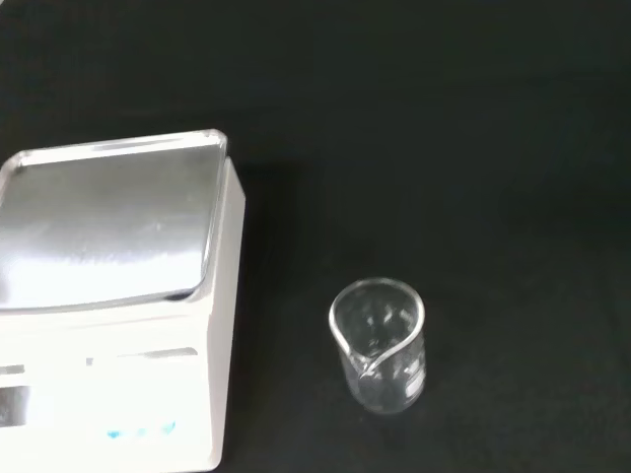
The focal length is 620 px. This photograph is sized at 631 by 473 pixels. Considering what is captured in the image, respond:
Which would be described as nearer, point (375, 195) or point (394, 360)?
point (394, 360)

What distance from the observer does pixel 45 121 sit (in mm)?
664

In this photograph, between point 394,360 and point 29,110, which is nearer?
point 394,360

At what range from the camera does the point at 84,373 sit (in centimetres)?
38.4

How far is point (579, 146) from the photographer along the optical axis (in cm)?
51.4

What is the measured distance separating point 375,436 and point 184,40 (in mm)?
532

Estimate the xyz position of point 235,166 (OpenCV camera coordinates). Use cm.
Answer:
(-7.3, -6.4, 56.7)

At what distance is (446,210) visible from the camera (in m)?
0.491

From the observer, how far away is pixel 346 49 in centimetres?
66.4

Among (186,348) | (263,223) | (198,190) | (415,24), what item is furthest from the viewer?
(415,24)

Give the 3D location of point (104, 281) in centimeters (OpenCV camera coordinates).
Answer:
(-13.6, 2.9, 40.2)

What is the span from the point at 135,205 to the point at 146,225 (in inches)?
0.99

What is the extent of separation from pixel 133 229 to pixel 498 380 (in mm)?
262

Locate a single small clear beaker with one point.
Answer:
(378,344)

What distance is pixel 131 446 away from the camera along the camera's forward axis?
366mm

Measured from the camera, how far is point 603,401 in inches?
14.65

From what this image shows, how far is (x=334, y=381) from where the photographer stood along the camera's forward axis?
1.342 ft

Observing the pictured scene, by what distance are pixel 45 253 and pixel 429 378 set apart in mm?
271
